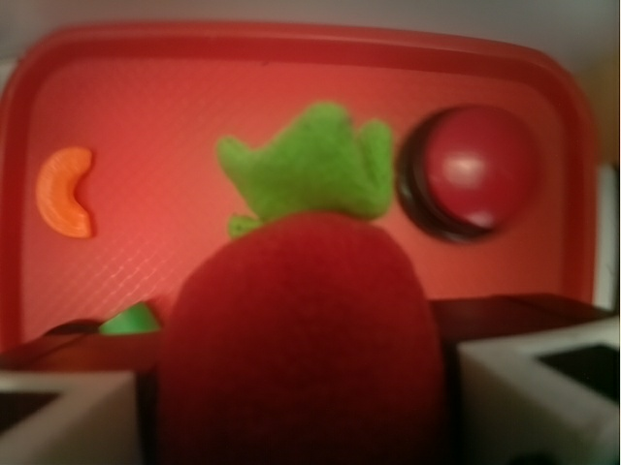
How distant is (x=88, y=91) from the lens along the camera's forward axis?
209 millimetres

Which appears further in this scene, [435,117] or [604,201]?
[604,201]

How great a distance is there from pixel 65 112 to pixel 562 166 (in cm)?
34.9

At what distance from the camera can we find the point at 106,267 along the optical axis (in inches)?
8.18

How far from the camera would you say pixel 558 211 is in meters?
0.212

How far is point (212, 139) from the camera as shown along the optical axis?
20.9 centimetres

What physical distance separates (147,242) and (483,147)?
211 millimetres

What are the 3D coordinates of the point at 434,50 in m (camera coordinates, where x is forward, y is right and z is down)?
(0.197, 0.089, -0.120)

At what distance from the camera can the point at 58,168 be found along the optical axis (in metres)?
0.195

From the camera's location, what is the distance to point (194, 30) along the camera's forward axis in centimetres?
19.7

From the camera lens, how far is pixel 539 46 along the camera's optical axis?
193 mm

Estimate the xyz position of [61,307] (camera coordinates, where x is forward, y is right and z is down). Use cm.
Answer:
(20.7, -15.8, 4.8)

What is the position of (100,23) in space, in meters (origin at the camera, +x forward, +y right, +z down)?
(0.199, -0.131, -0.144)

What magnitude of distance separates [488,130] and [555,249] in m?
0.109

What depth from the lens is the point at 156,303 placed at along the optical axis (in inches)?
8.18

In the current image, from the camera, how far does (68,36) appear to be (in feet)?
0.647

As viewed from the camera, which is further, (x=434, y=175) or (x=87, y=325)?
(x=87, y=325)

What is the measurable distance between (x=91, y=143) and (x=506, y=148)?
0.258 m

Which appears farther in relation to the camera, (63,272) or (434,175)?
(63,272)

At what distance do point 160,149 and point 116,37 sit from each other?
80 millimetres

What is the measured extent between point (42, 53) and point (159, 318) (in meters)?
0.199
